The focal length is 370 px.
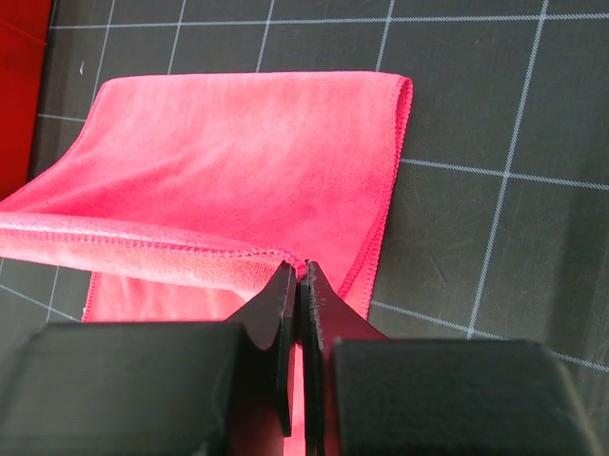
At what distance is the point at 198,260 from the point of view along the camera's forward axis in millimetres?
168

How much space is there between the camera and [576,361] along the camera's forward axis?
0.226 meters

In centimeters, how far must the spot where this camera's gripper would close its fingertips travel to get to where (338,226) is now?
13.4

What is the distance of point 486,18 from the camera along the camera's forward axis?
26.0cm

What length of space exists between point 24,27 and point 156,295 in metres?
0.352

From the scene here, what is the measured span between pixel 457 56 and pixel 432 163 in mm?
79

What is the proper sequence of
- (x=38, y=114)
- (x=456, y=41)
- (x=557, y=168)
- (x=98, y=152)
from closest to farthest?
1. (x=557, y=168)
2. (x=456, y=41)
3. (x=98, y=152)
4. (x=38, y=114)

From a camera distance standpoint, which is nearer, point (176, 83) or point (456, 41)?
point (456, 41)

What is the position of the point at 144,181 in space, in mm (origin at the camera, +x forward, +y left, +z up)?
(323, 141, 40)

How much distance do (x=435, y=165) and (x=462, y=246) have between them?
0.060 m

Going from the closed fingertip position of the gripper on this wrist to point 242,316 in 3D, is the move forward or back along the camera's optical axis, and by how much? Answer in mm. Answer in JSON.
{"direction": "back", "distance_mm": 62}

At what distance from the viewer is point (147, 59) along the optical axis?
0.385 metres

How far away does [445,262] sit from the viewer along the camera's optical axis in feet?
0.851

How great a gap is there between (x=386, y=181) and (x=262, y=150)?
4.24 inches

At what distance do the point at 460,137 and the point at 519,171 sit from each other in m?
0.045

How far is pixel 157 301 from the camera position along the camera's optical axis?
0.345 meters

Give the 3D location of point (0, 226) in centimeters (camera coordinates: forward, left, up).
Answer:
(19.6, 16.2, 0.1)

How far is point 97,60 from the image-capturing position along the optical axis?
41.5 centimetres

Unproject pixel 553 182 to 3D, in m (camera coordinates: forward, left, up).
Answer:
(0.237, -0.159, 0.029)

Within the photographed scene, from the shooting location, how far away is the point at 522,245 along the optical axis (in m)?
0.242

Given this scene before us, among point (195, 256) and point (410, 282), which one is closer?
point (195, 256)

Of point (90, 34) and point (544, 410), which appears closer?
point (544, 410)

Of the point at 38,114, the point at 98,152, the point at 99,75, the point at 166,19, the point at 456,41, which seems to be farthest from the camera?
the point at 38,114

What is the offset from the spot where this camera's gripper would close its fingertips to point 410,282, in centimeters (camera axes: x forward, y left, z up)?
(11.9, -7.8, -2.2)

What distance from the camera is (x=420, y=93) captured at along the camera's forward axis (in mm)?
275

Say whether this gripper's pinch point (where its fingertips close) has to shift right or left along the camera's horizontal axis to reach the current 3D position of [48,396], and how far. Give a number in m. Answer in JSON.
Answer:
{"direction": "left", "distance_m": 0.018}

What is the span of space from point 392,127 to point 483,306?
14.1cm
